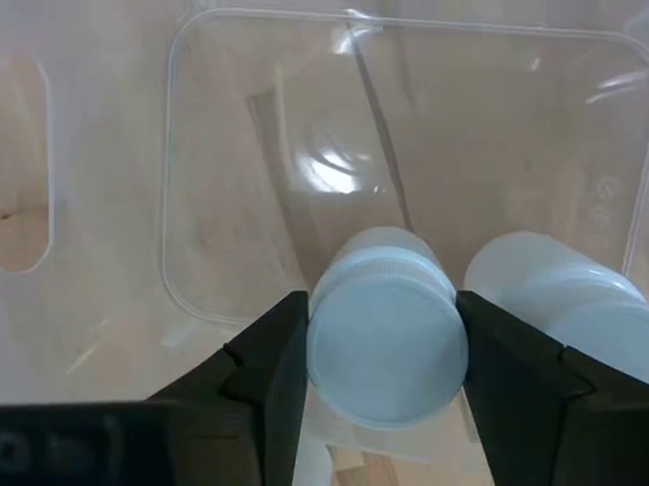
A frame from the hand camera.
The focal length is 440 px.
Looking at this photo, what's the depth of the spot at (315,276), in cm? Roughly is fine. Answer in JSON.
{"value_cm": 18}
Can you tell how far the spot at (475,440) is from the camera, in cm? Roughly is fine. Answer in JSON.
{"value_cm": 18}
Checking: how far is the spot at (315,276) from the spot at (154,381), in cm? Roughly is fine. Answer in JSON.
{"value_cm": 9}
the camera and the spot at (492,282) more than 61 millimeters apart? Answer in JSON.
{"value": true}
